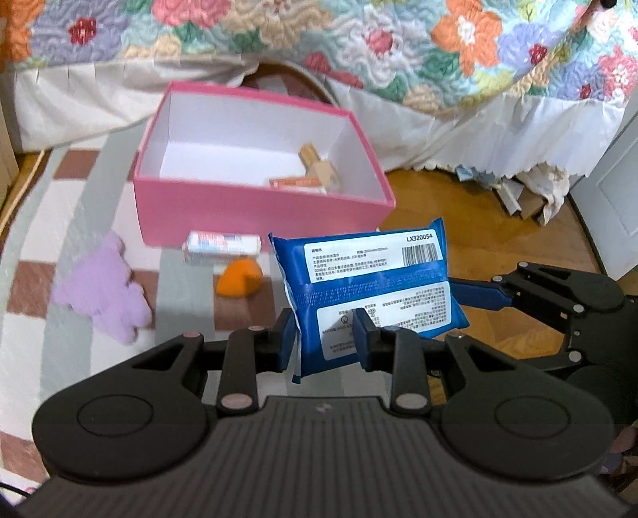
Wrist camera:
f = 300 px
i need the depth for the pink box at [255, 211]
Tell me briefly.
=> Its depth is about 29.4 centimetres.
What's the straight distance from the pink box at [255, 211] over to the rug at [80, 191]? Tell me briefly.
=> Approximately 25.9 centimetres.
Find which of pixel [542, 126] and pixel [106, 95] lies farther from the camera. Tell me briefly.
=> It would be pixel [542, 126].
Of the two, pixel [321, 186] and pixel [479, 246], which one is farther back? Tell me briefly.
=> Looks like pixel [479, 246].
